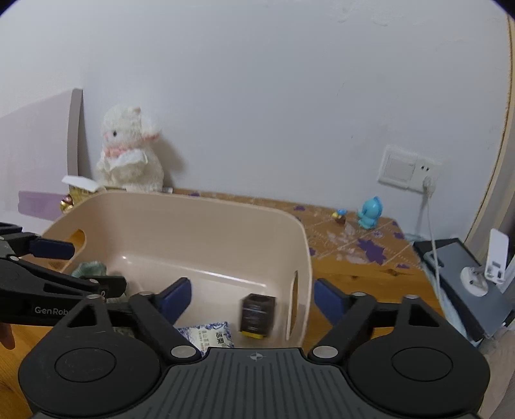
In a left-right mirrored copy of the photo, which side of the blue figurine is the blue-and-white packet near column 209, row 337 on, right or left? right
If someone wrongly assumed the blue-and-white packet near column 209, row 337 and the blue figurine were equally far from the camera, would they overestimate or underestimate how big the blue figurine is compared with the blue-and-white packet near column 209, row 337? underestimate
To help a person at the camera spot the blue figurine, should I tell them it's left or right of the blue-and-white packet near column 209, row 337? right
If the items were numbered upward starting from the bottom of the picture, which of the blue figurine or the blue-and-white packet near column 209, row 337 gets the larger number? the blue figurine
